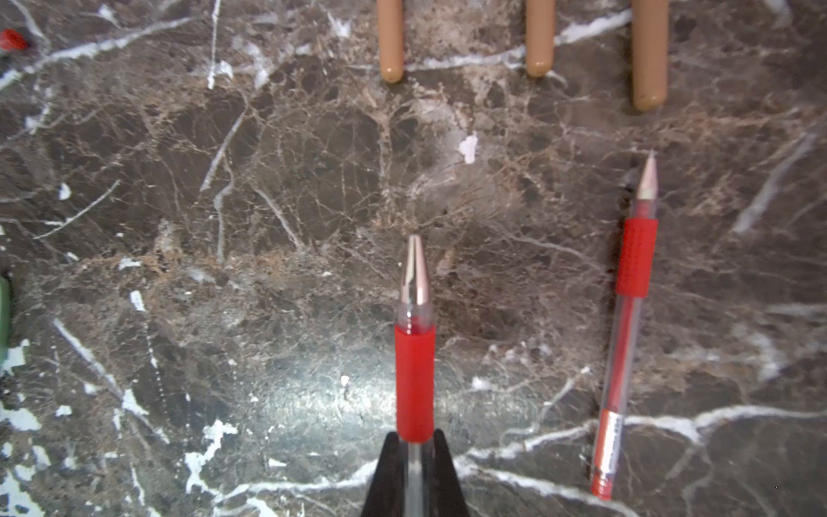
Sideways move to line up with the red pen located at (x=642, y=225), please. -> right: 3.6 in
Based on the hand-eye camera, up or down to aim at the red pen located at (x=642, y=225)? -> up
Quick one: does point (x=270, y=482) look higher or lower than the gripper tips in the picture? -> lower
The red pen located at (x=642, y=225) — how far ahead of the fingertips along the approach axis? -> 1.7 in
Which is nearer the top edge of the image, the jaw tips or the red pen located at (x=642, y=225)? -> the red pen located at (x=642, y=225)
